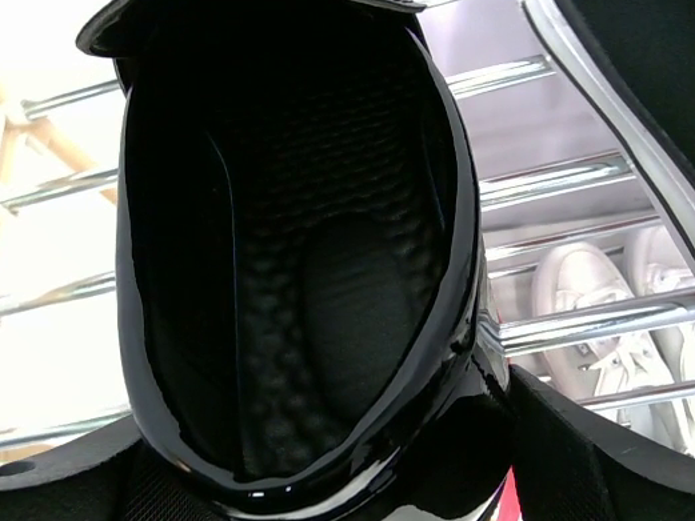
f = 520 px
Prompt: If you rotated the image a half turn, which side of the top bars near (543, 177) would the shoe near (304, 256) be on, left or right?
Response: Right.

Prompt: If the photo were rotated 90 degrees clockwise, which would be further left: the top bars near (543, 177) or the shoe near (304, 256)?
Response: The shoe.

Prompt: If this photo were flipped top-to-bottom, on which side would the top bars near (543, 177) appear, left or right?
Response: Right.

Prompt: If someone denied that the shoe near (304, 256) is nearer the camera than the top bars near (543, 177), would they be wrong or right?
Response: Wrong.

